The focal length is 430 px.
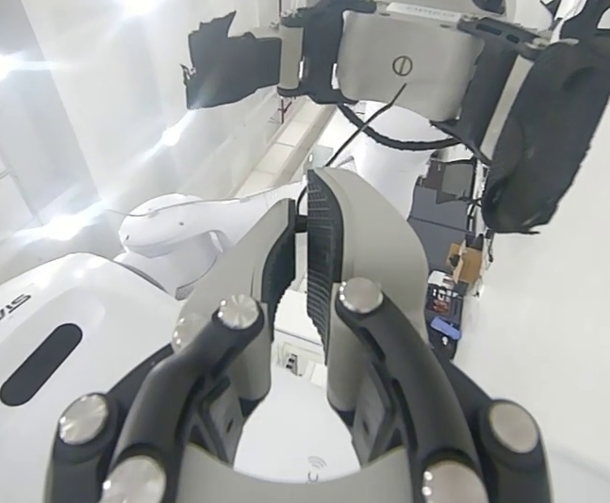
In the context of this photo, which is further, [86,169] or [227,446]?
[86,169]

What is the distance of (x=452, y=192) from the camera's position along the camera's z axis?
13.150 ft

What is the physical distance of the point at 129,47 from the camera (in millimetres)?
4718

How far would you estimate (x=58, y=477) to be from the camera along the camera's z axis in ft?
0.230

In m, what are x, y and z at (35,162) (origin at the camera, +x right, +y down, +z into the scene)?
(-2.814, -0.959, 4.221)

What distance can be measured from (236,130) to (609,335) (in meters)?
5.937

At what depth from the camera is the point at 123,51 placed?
4677mm

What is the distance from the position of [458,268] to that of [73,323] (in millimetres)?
4318

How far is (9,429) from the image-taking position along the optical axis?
31.6cm

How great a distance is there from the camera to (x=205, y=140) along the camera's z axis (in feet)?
20.545

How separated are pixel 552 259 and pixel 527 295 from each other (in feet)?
1.213

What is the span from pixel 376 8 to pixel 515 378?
9.986ft

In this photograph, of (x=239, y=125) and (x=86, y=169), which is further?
(x=239, y=125)

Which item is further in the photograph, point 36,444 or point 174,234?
point 174,234

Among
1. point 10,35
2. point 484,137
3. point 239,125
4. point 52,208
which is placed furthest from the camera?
point 239,125

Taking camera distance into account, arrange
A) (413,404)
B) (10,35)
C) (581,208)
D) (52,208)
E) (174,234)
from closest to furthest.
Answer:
(413,404), (174,234), (581,208), (10,35), (52,208)

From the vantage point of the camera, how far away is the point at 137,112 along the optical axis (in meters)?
5.118

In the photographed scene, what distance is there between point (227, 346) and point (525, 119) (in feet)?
0.378

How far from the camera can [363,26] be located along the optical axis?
0.169 metres

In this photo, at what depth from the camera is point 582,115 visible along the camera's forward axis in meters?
0.112

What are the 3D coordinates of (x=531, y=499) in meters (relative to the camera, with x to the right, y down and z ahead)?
(0.033, 0.036, 0.068)

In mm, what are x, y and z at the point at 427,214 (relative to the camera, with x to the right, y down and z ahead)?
(1249, -425, 4310)

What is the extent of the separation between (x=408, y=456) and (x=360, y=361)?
0.022 metres
